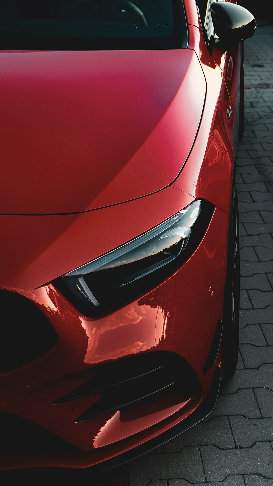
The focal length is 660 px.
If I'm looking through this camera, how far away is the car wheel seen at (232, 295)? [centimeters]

Roughly 242.4cm.

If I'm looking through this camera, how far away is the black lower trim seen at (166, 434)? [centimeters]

Roughly 212.0cm.

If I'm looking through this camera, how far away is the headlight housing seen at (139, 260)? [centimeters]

Roughly 198.1cm.

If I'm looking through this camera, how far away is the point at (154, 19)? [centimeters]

Roughly 280.6cm.

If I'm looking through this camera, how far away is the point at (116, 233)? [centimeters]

Roughly 195.2cm.

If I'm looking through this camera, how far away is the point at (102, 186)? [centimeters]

Roughly 205.5cm.

